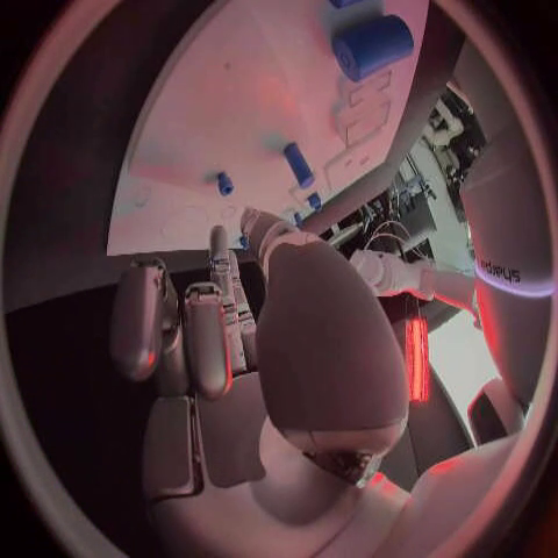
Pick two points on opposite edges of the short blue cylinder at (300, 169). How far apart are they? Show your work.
Physical size ≈ 4.3 cm
Edge pixels: (288, 144), (309, 186)
Size in pixels = sqrt((309 - 288)^2 + (186 - 144)^2) = 47 px
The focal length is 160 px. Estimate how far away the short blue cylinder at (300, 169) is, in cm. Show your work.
Distance from the camera = focal length * physical size / size in pixels = 160 * 4.3 / 47 = 14.6 cm
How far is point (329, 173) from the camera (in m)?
0.242
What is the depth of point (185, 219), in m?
0.172
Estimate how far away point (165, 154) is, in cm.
8.4
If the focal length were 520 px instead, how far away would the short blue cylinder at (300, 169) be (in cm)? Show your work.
Distance from the camera = focal length * physical size / size in pixels = 520 * 4.3 / 47 = 47.6 cm
